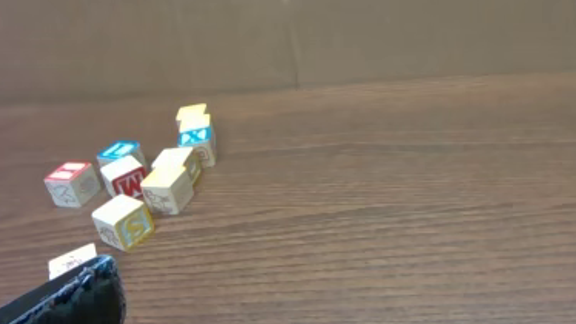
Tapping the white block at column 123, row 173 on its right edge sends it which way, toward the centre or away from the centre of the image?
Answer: away from the centre
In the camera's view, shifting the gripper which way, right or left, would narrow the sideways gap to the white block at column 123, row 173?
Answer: left
